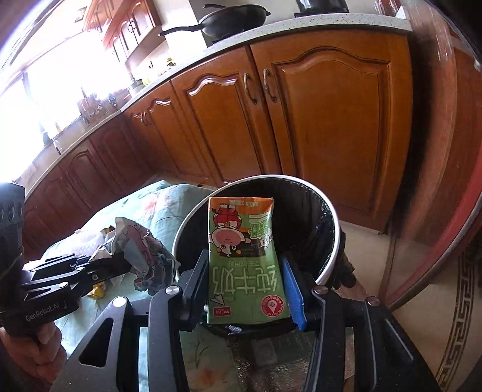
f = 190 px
The estimated width of the green snack packet is 0.041 m.
